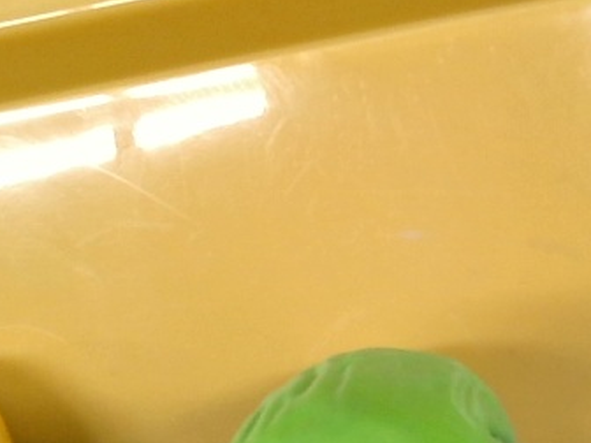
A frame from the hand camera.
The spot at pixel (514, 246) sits 19.7 cm from the camera.
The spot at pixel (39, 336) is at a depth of 22.2 cm.
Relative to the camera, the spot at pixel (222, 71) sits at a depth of 21.3 cm.
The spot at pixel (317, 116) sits 20.8 cm from the camera.
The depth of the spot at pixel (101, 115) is 21.9 cm.
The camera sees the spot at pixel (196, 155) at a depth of 21.4 cm.
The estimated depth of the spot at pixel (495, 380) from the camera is 19.8 cm.
